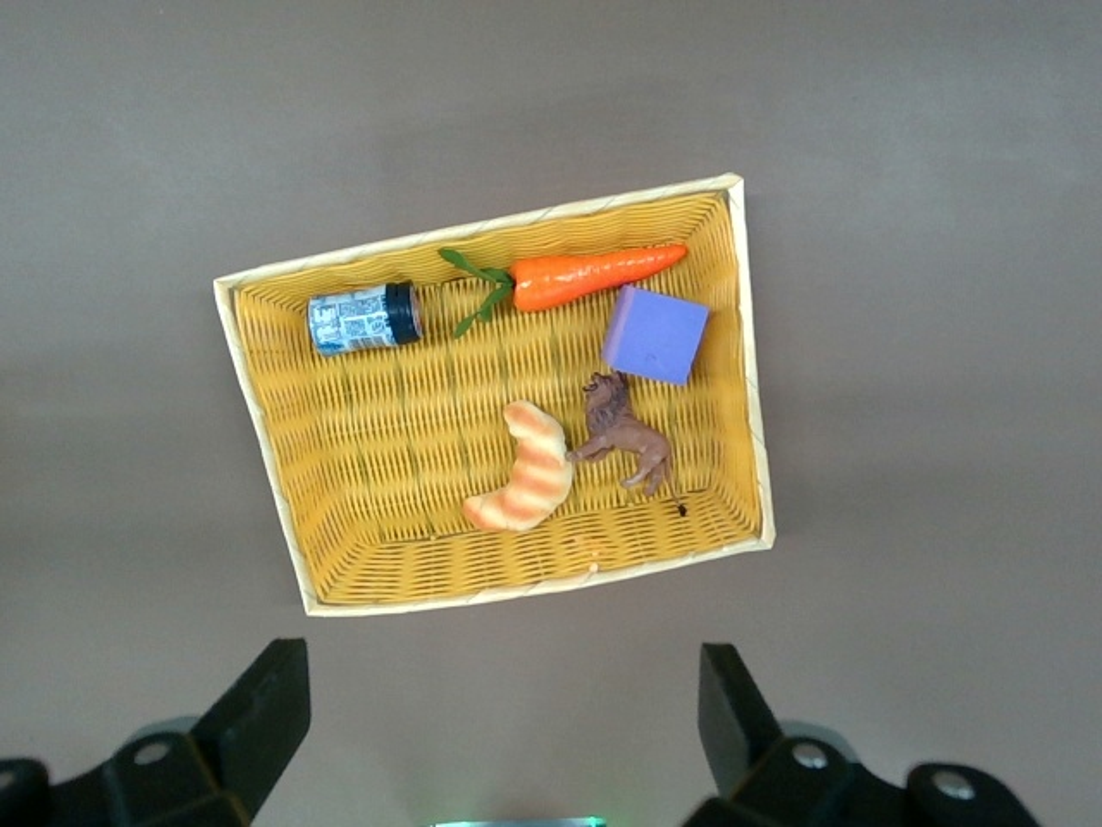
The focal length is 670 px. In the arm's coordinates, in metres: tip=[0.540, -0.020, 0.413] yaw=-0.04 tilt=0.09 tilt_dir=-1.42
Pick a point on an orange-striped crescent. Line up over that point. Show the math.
Orange-striped crescent: pixel (526, 471)
Going straight down, the gripper lands at: (528, 389)
Gap right in the picture ≈ -0.003 m
Gap up in the picture ≈ -0.063 m
Picture right, in the arm's axes = (cos(yaw), sin(yaw)) = (cos(-0.04), sin(-0.04)) = (0.999, -0.040)
Picture up, in the arm's axes = (-sin(yaw), cos(yaw)) = (0.040, 0.999)
Move = gap right · picture right + gap up · picture up = -0.003 · (0.999, -0.040) + (-0.063) · (0.040, 0.999) = (-0.006, -0.063) m
Goal = tip + move = (0.540, -0.020) + (-0.006, -0.063) = (0.534, -0.083) m
Distance to move = √((-0.006)² + (-0.063)²) = 0.063 m
Lined up to begin with (within 0.02 m)? 0.063 ≥ 0.02, so no
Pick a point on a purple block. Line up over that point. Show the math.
Purple block: pixel (655, 335)
Going straight down, the gripper lands at: (528, 389)
Gap right in the picture ≈ 0.095 m
Gap up in the picture ≈ 0.049 m
Picture right, in the arm's axes = (cos(yaw), sin(yaw)) = (cos(-0.04), sin(-0.04)) = (0.999, -0.040)
Picture up, in the arm's axes = (-sin(yaw), cos(yaw)) = (0.040, 0.999)
Move = gap right · picture right + gap up · picture up = 0.095 · (0.999, -0.040) + 0.049 · (0.040, 0.999) = (0.097, 0.045) m
Goal = tip + move = (0.540, -0.020) + (0.097, 0.045) = (0.637, 0.025) m
Distance to move = √(0.097² + 0.045²) = 0.107 m
Lined up to begin with (within 0.02 m)? 0.107 ≥ 0.02, so no
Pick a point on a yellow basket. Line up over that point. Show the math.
Yellow basket: pixel (500, 397)
Going straight down, the gripper lands at: (528, 389)
Gap right in the picture ≈ -0.025 m
Gap up in the picture ≈ -0.007 m
Picture right, in the arm's axes = (cos(yaw), sin(yaw)) = (cos(-0.04), sin(-0.04)) = (0.999, -0.040)
Picture up, in the arm's axes = (-sin(yaw), cos(yaw)) = (0.040, 0.999)
Move = gap right · picture right + gap up · picture up = -0.025 · (0.999, -0.040) + (-0.007) · (0.040, 0.999) = (-0.025, -0.006) m
Goal = tip + move = (0.540, -0.020) + (-0.025, -0.006) = (0.515, -0.026) m
Distance to move = √((-0.025)² + (-0.006)²) = 0.026 m
Lined up to begin with (within 0.02 m)? 0.026 ≥ 0.02, so no
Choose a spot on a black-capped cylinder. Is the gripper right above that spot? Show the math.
Black-capped cylinder: pixel (362, 317)
Going straight down, the gripper lands at: (528, 389)
Gap right in the picture ≈ -0.124 m
Gap up in the picture ≈ 0.064 m
Picture right, in the arm's axes = (cos(yaw), sin(yaw)) = (cos(-0.04), sin(-0.04)) = (0.999, -0.040)
Picture up, in the arm's axes = (-sin(yaw), cos(yaw)) = (0.040, 0.999)
Move = gap right · picture right + gap up · picture up = -0.124 · (0.999, -0.040) + 0.064 · (0.040, 0.999) = (-0.121, 0.069) m
Goal = tip + move = (0.540, -0.020) + (-0.121, 0.069) = (0.419, 0.049) m
Distance to move = √((-0.121)² + 0.069²) = 0.139 m
Lined up (within 0.02 m)? 0.139 ≥ 0.02, so no
